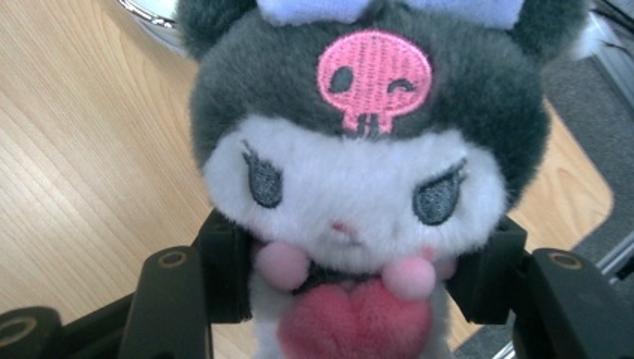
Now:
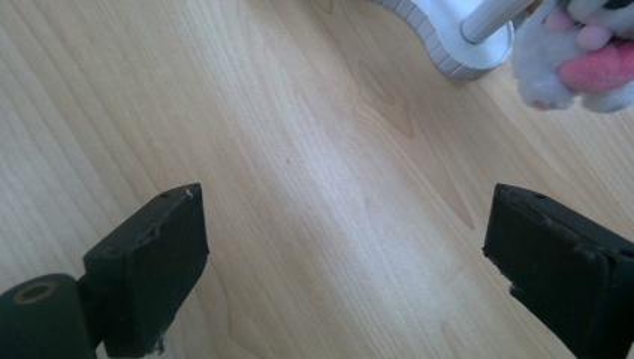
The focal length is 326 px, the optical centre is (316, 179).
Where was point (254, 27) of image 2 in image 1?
[175, 100]
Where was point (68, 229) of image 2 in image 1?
[76, 260]
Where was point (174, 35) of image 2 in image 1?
[118, 116]
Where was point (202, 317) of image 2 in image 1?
hidden
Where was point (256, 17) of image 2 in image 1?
[175, 91]
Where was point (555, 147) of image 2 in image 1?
hidden
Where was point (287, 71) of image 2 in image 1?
hidden
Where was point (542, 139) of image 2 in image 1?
hidden
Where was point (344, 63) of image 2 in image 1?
hidden
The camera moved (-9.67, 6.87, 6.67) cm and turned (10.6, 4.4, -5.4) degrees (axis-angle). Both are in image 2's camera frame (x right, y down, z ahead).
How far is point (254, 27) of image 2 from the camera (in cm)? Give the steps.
Same point in image 1: (175, 100)
Lens distortion: small
With the camera's turn undone = (175, 100) rotated by (-10.6, -4.4, 5.4) degrees = (155, 146)
Parallax in y = 146 − 27 = 119 px
Pixels from centre = 146 − 179 = -33 px
Depth = (focal length × move down − pixels from centre × move ahead) / parallax = (326 × 6.87 − (-33) × 6.67) / 119 = (2239.62 − (-220.11)) / 119 = 2459.73 / 119 = 20.7 cm
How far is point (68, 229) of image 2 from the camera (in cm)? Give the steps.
Same point in image 1: (76, 260)
Lens distortion: small
With the camera's turn undone = (76, 260) rotated by (-10.6, -4.4, 5.4) degrees = (7, 308)
Parallax in y = 308 − 229 = 79 px
Pixels from centre = 308 − 179 = 129 px
Depth = (focal length × move down − pixels from centre × move ahead) / parallax = (326 × 6.87 − 129 × 6.67) / 79 = (2239.62 − 860.43) / 79 = 1379.19 / 79 = 17.5 cm
